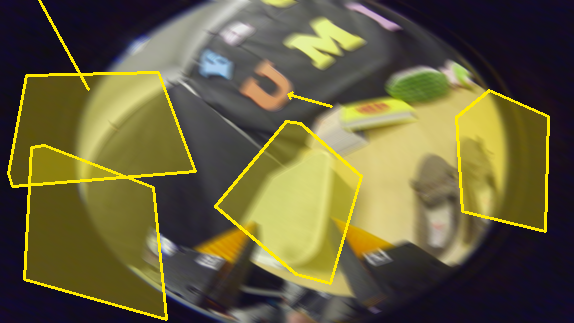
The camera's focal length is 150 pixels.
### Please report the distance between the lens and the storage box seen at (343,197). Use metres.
0.297

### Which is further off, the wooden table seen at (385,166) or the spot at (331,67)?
spot at (331,67)

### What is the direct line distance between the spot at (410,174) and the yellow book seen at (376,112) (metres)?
0.290

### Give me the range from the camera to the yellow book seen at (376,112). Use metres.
0.421

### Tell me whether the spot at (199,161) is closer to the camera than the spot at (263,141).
Yes.

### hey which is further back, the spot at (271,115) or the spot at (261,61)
spot at (271,115)

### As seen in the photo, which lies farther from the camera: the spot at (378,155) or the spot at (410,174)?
spot at (378,155)

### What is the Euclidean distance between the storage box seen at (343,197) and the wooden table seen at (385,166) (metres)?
0.177

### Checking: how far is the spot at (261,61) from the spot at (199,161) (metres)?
0.885

